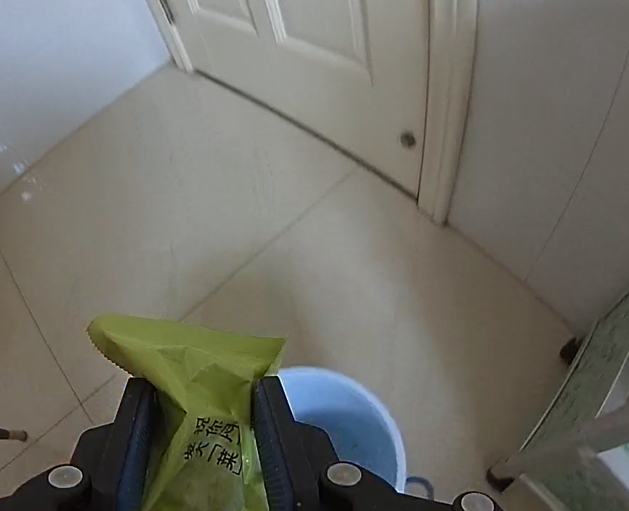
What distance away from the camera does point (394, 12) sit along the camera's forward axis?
65.1 centimetres

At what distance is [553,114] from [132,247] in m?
0.91

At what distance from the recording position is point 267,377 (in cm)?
11.3

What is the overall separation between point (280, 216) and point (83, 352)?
532 mm

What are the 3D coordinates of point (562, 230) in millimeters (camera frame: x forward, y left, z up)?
(685, -432, 47)

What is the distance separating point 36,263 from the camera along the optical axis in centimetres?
99.4

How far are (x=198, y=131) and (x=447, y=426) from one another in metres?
0.96

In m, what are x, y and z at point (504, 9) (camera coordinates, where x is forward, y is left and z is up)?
(0.493, -0.272, 0.318)

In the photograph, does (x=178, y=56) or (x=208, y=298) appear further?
(x=178, y=56)

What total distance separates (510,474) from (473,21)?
0.67 m

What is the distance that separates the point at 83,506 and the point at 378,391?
76.5cm

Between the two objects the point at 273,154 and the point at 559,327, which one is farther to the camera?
the point at 273,154

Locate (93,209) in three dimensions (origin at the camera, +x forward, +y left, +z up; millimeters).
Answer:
(1070, 572, 128)

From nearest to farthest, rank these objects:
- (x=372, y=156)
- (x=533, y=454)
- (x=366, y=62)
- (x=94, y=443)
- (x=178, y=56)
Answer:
(x=94, y=443) → (x=533, y=454) → (x=366, y=62) → (x=372, y=156) → (x=178, y=56)

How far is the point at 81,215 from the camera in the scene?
1.06 metres

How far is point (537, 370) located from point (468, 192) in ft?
1.18

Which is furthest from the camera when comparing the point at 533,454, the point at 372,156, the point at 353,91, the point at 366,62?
the point at 372,156

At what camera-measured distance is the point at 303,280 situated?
91.5cm

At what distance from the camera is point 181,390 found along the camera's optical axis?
103 millimetres

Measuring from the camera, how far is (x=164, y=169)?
1115 millimetres

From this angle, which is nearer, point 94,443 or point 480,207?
point 94,443

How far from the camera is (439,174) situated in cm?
84.6

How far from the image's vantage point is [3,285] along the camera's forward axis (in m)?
0.97
